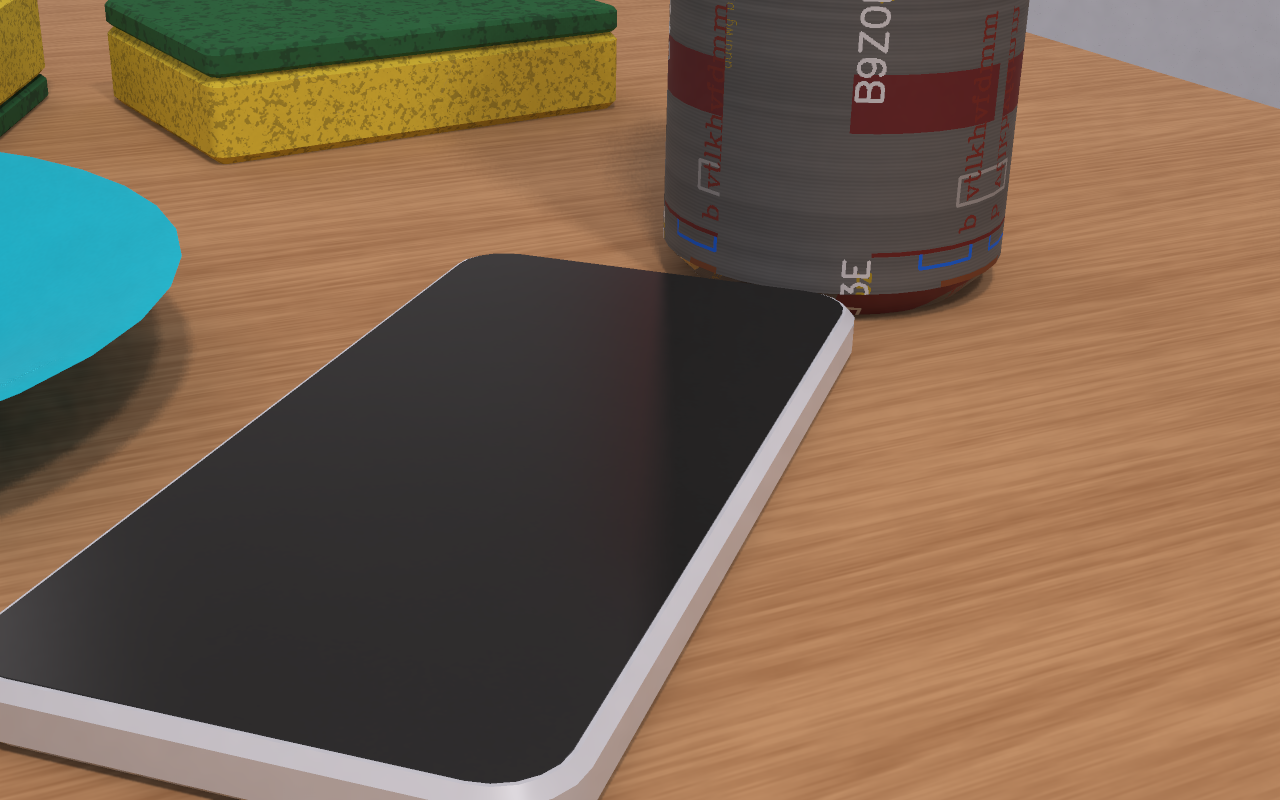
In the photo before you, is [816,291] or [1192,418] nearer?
[1192,418]

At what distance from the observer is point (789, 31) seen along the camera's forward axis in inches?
10.89

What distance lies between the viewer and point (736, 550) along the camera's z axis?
0.22 meters

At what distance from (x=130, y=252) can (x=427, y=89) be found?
0.465 feet

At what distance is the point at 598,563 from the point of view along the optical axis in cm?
20.0

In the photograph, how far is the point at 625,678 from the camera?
0.584 ft

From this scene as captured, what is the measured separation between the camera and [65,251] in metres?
0.28

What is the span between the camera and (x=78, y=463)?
23.9cm

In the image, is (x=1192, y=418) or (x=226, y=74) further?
(x=226, y=74)

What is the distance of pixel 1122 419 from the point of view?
10.29 inches

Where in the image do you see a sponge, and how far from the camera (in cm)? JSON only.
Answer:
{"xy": [354, 68], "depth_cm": 38.7}

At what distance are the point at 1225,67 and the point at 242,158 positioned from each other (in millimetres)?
3261

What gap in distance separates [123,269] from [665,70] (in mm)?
238

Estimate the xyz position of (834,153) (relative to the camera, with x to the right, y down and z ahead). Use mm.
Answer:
(32, -41, 282)

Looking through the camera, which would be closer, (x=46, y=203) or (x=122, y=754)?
(x=122, y=754)

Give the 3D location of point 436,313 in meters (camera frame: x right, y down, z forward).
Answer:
(-0.033, -0.014, 0.273)

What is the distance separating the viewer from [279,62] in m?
0.38

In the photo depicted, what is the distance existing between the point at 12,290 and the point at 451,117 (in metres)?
0.15
